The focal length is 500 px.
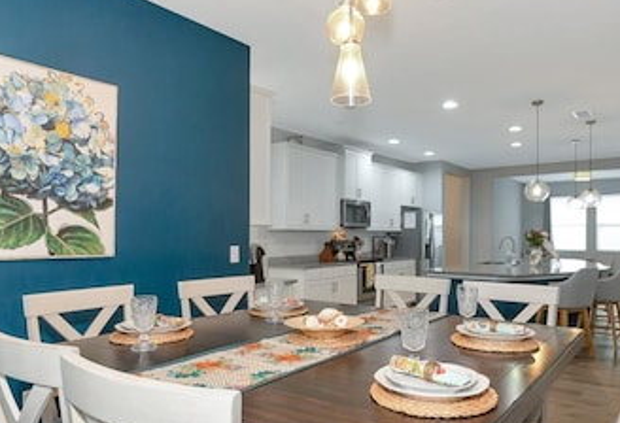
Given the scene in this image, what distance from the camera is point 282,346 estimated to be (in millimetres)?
1765

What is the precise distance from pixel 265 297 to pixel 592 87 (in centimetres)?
379

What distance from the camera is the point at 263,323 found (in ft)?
7.09

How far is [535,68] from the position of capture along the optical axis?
3.98 meters

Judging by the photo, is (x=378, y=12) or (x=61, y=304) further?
(x=61, y=304)

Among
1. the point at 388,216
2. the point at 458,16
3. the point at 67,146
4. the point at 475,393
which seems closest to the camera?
the point at 475,393

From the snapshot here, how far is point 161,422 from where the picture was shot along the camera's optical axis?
0.85m

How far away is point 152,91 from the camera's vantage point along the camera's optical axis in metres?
2.96

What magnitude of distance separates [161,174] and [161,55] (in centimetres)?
71

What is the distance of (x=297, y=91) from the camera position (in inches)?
184

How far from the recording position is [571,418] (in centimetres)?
320

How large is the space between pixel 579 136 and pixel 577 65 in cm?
306

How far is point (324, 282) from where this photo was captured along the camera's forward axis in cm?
565

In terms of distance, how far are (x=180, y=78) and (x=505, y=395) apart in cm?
262

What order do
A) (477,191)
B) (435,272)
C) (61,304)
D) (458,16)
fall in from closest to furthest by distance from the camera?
(61,304)
(458,16)
(435,272)
(477,191)

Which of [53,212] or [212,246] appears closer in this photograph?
[53,212]

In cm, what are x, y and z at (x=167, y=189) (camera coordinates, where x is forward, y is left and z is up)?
(304, 86, 13)

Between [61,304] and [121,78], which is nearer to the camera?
[61,304]

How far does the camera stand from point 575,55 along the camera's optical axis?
3.69m

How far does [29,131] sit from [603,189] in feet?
39.2

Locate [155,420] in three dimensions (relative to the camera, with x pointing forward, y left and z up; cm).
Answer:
(86, 26, -35)

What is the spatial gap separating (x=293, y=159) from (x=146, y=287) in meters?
3.05

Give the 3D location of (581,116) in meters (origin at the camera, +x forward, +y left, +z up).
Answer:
(5.43, -2.95, 1.04)
